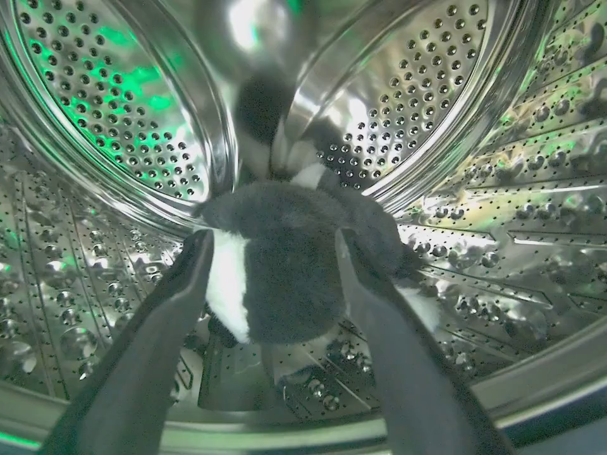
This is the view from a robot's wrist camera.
In this picture, how far from the camera is the surface at (533, 418)? Report lengths in centimeters.
Answer: 11.7 cm
In this picture, how far from the camera is the surface at (392, 182)? Report lengths in centimeters.
Answer: 36.6 cm
In this picture, how far from the camera is the surface at (188, 431)? Report lengths in centimeters.
Answer: 14.4 cm
In this picture, how far from the camera is the surface at (0, 393)? Report lengths in centimeters.
Answer: 11.9 cm
In this picture, how far from the camera is the surface at (40, 408)? Report lengths in centimeters.
Answer: 12.6 cm
For the log: distance between the surface at (188, 431) and the surface at (0, 393)? Report lengths in centimeters.
Answer: 8.3 cm
